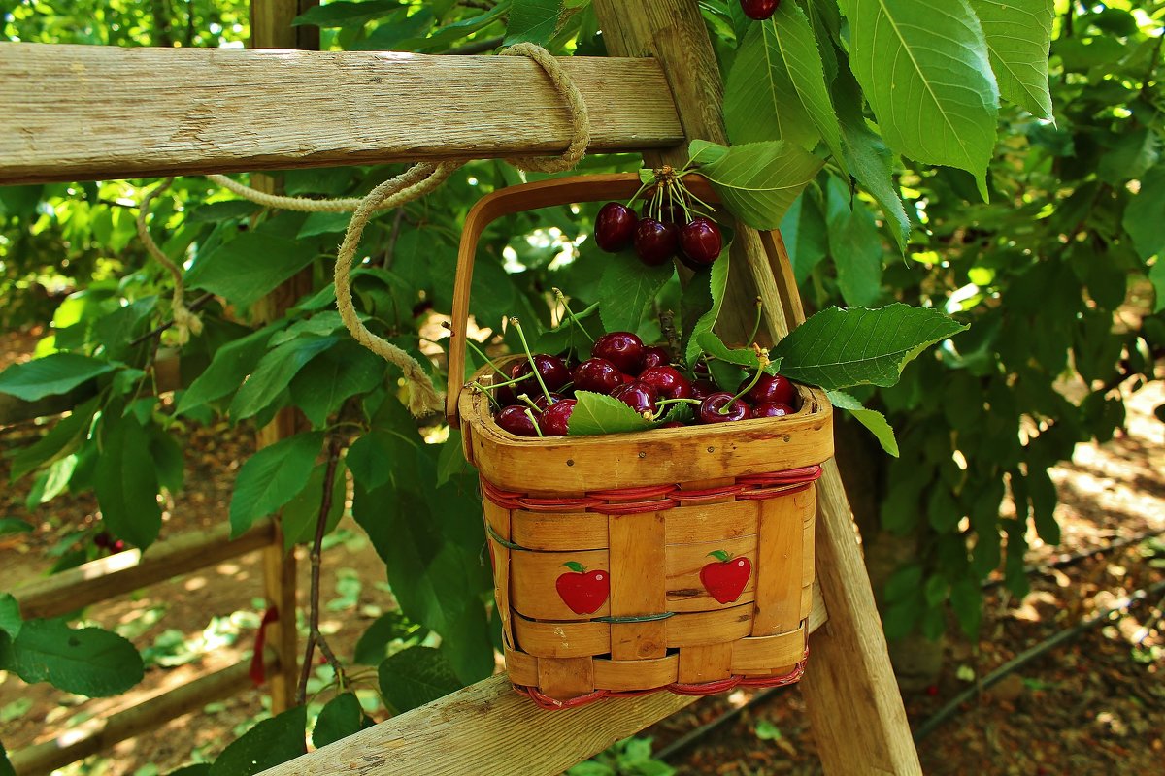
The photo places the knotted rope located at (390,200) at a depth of 70.7 cm.
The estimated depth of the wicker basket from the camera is 60.4 cm.
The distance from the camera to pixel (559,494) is 58.7 cm.
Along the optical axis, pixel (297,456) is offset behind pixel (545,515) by 28.9 cm.
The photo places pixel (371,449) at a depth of 87.3 cm.
